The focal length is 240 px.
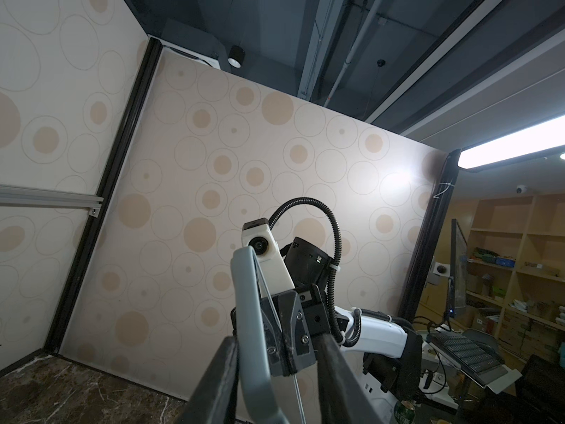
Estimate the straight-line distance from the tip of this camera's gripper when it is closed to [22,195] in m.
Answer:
0.679

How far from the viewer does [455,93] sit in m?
2.384

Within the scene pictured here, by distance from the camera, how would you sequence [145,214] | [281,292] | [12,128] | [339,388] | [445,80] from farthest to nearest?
1. [445,80]
2. [145,214]
3. [12,128]
4. [281,292]
5. [339,388]

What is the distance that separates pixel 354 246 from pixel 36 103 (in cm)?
87.3

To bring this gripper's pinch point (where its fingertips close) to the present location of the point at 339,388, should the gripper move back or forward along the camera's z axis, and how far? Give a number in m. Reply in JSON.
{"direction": "back", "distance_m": 0.028}

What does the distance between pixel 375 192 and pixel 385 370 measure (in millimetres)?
482

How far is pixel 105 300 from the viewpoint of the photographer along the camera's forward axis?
0.745 m

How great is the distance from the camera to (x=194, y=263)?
0.761 metres

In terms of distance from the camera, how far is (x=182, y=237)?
76.1cm

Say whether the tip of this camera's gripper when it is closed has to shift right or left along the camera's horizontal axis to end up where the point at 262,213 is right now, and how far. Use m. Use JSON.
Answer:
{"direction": "left", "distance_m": 0.065}

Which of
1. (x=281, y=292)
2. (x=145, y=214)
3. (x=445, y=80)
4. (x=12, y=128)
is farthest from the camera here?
(x=445, y=80)

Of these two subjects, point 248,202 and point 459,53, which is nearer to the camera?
point 248,202

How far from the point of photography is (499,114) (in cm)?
217.9

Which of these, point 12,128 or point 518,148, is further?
point 518,148

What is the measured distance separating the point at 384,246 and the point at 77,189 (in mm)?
938

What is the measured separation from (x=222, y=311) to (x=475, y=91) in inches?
100.90

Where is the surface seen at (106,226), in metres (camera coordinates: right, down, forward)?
(-0.569, 0.043, 0.752)

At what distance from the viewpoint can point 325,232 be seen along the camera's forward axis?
0.781m

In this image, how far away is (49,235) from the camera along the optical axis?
2.017 feet

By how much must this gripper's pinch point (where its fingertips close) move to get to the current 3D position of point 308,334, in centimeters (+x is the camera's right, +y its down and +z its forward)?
(2.8, 6.4, 14.3)

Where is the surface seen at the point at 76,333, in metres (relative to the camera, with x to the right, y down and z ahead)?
(-0.659, 0.363, 0.738)

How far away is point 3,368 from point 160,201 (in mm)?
545

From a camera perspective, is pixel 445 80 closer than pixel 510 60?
No

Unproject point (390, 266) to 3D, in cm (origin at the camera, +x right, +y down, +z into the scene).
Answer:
(35.1, 16.6, 78.7)

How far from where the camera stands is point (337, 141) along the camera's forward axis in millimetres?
789

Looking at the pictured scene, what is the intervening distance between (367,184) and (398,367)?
49.3 cm

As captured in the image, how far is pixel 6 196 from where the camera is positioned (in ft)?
1.496
